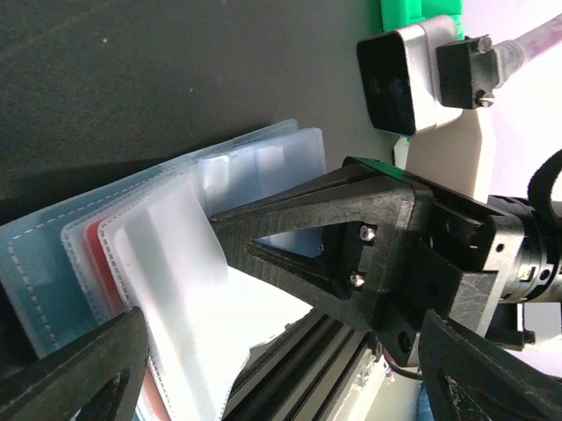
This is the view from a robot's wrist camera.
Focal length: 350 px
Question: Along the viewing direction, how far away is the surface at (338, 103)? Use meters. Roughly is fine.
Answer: 0.29 m.

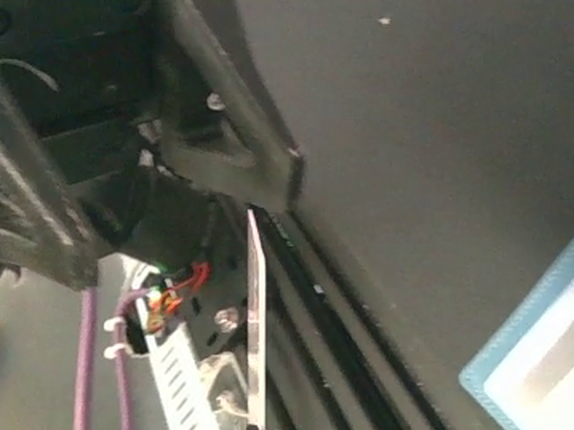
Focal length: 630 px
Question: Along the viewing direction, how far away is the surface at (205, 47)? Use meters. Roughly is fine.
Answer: 0.17 m.

